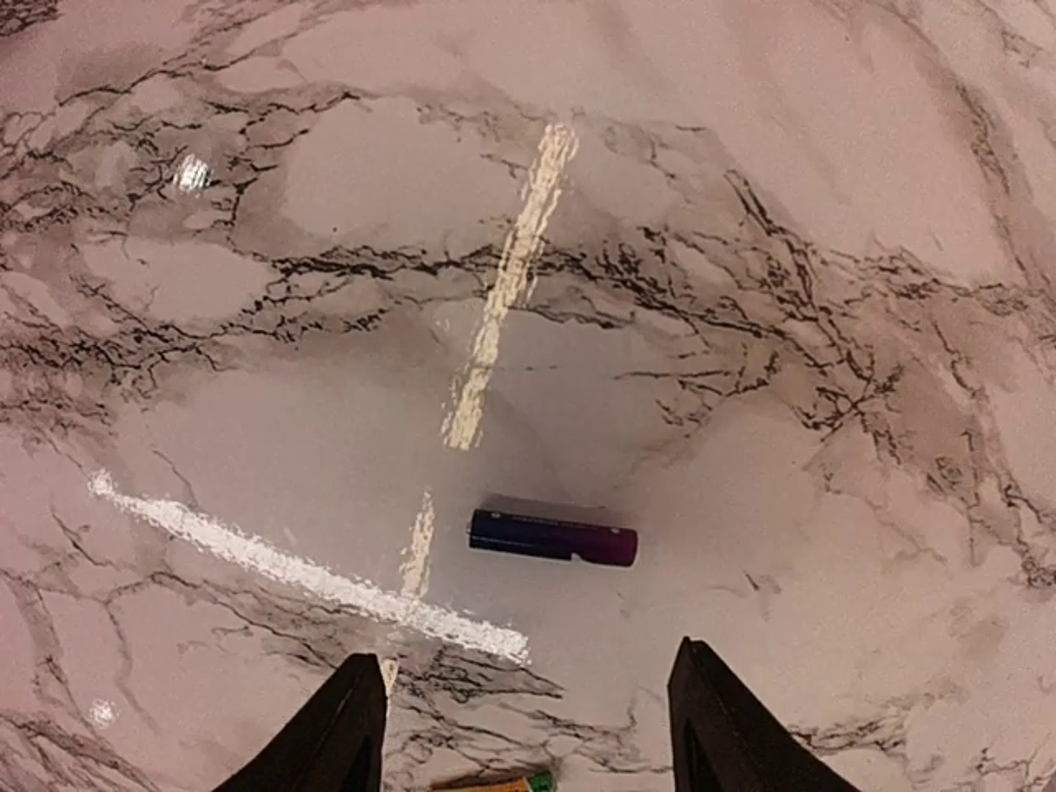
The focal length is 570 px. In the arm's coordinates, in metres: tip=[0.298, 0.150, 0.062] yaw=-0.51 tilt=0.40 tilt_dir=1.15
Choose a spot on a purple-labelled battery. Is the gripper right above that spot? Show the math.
Purple-labelled battery: pixel (500, 532)
Going straight down, the gripper lands at: (531, 567)
Error right in the image ≈ -0.007 m
Error up in the image ≈ 0.013 m
Image right, in the arm's axes = (cos(yaw), sin(yaw)) = (cos(-0.51), sin(-0.51)) = (0.873, -0.488)
Image up, in the arm's axes = (-sin(yaw), cos(yaw)) = (0.488, 0.873)
Move = error right × image right + error up × image up = -0.007 × (0.873, -0.488) + 0.013 × (0.488, 0.873) = (0.000, 0.015) m
Target = tip + move = (0.298, 0.150) + (0.000, 0.015) = (0.298, 0.165) m
Distance to move = √(0.000² + 0.015²) = 0.015 m
Lined up (within 0.02 m)? 0.015 < 0.02, so yes
